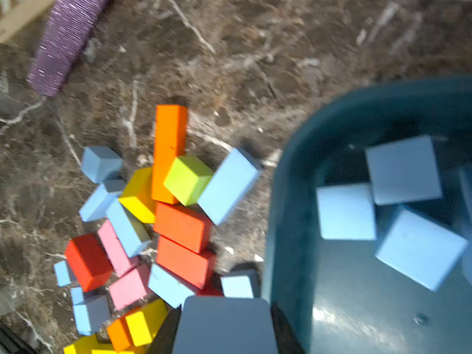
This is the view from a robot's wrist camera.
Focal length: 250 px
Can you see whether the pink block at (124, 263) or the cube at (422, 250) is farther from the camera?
the pink block
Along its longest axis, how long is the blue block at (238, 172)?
6.2 centimetres
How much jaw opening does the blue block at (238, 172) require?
3.1 centimetres
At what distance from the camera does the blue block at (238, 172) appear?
20.6 centimetres
